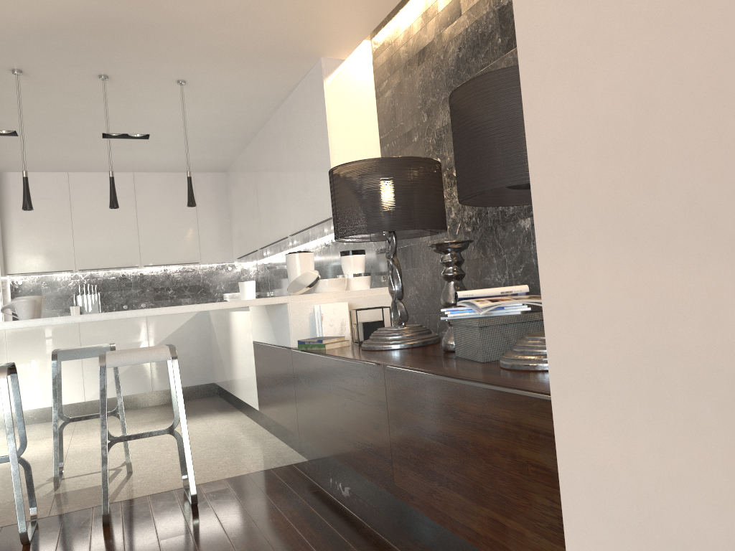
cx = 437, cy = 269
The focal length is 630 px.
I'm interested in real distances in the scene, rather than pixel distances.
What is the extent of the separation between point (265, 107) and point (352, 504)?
10.7 ft

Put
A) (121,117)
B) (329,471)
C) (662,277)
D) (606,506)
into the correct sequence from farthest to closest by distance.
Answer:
(121,117) → (329,471) → (606,506) → (662,277)

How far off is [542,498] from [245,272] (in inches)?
258

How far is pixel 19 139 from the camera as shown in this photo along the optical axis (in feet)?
17.1

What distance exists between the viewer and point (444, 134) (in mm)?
3403

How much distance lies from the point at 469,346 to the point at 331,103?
2.27 meters

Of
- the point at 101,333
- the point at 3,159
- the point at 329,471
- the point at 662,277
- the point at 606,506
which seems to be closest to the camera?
the point at 662,277

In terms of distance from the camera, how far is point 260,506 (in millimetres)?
3045

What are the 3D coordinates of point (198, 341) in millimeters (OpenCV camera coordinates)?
(-2563, 781, 6783)

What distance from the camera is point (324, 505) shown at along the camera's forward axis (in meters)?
2.97

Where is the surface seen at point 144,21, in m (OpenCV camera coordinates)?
(-1.53, -1.30, 3.31)

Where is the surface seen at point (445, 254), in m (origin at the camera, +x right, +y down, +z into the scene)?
(0.04, -0.07, 2.79)

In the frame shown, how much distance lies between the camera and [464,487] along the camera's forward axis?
202 centimetres

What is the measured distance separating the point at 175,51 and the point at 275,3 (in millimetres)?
869

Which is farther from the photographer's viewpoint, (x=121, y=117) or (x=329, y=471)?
(x=121, y=117)

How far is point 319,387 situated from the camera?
11.0 ft

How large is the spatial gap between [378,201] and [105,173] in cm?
494

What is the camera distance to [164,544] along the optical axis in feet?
8.72

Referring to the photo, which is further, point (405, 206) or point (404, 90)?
point (404, 90)

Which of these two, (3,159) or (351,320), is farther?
(3,159)

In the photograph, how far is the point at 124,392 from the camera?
6.43m

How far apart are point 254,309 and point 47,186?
336 cm

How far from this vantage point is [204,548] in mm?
2578
